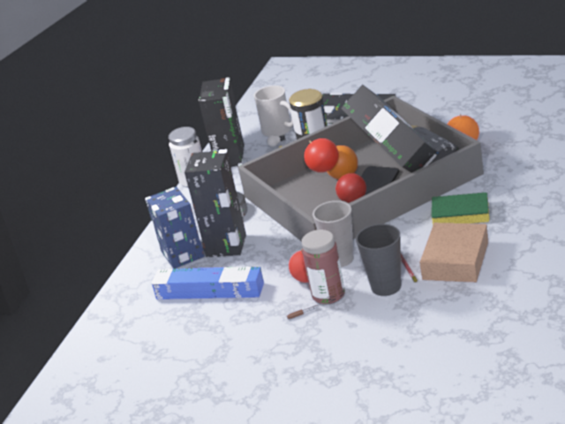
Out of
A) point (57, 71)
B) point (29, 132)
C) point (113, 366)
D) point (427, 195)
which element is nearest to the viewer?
point (113, 366)

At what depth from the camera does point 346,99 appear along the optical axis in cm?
281.5

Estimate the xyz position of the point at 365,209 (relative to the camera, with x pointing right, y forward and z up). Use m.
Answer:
(0.161, 2.334, 0.004)

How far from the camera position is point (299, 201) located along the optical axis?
2491mm

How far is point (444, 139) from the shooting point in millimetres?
2459

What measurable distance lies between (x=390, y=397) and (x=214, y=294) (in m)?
0.45

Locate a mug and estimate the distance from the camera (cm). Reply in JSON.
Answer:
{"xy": [273, 110], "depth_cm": 271.4}

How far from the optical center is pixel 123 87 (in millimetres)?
5327

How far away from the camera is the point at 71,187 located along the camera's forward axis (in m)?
4.65

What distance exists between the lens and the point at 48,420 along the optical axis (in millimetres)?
2053

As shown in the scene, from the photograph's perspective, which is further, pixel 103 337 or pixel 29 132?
pixel 29 132

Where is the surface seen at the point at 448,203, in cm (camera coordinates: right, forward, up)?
(32.3, 234.7, 1.6)

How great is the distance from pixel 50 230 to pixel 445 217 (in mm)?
2390

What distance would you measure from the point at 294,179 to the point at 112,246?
1793 mm

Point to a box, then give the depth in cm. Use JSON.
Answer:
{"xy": [208, 283], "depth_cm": 224.6}

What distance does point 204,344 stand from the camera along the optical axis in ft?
7.06

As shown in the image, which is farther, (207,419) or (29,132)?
(29,132)

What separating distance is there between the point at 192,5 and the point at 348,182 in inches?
147.65

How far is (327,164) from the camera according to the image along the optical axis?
2441 mm
